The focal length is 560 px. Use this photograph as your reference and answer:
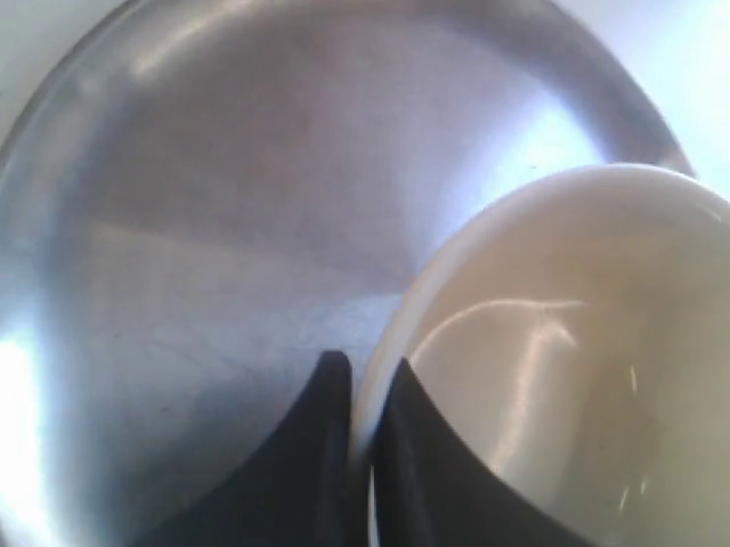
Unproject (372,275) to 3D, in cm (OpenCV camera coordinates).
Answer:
(0.3, 0.8, 18.3)

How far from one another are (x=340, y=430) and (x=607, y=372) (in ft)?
0.357

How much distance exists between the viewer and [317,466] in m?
0.075

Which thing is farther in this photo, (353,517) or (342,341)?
(342,341)

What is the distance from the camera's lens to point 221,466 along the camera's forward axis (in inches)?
6.31

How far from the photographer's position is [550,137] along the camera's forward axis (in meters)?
0.211

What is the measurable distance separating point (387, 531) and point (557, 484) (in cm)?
9.4

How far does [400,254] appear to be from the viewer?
0.613 ft

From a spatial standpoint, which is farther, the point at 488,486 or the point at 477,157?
the point at 477,157

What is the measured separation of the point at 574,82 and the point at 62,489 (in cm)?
21.5

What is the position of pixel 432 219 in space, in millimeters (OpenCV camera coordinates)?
(24, -11, 192)

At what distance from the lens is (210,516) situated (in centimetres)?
6.2

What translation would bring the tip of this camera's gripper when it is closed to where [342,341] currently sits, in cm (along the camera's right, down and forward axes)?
(-0.6, -0.4, 5.6)

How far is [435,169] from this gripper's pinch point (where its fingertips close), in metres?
0.101

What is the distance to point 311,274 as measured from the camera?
178mm

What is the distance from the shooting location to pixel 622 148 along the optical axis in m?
0.218

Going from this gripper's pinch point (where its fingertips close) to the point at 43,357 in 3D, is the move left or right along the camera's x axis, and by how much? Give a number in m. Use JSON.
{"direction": "left", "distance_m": 0.084}

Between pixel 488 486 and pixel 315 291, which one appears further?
pixel 315 291

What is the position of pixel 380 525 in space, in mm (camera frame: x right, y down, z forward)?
(3, 47, 96)

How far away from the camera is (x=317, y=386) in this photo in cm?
9.9

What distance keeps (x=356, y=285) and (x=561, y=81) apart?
0.115 m

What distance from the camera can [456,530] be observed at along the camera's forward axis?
0.203ft

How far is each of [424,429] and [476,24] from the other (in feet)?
0.549

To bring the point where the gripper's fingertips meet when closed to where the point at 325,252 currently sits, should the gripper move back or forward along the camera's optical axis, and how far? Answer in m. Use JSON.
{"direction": "forward", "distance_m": 0.060}
